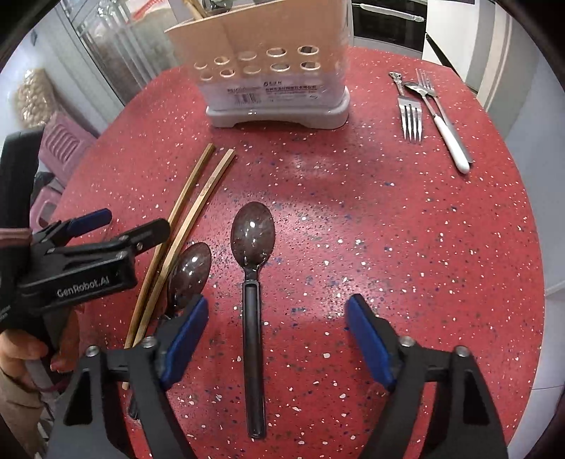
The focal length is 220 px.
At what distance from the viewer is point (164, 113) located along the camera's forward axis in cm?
27.9

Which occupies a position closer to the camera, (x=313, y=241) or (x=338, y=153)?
(x=313, y=241)

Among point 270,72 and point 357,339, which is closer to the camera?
point 357,339

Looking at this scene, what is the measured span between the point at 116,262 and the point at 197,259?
0.205 ft

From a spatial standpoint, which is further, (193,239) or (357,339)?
(193,239)

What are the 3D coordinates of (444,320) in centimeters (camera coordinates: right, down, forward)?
(11.2, 5.2, 10.5)

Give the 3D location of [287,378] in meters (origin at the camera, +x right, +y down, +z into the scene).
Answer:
(0.007, 0.083, 0.113)

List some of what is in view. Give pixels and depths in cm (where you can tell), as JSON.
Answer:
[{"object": "dark spoon", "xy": [253, 240], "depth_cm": 14.7}, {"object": "tan utensil holder", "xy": [275, 81], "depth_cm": 15.0}, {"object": "chopsticks", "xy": [191, 212], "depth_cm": 16.7}, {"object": "white-handled spoon", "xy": [452, 141]}]

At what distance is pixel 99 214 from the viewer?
17.4 centimetres

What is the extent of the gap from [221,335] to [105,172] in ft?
1.03

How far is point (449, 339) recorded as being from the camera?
99mm

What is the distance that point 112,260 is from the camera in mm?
97

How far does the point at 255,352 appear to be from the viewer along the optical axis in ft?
0.39

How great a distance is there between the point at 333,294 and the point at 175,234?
0.436 feet

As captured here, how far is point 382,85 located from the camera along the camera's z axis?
0.21 meters

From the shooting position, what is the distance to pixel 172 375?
5.9cm

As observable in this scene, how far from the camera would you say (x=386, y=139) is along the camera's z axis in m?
0.17

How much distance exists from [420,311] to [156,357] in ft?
0.47
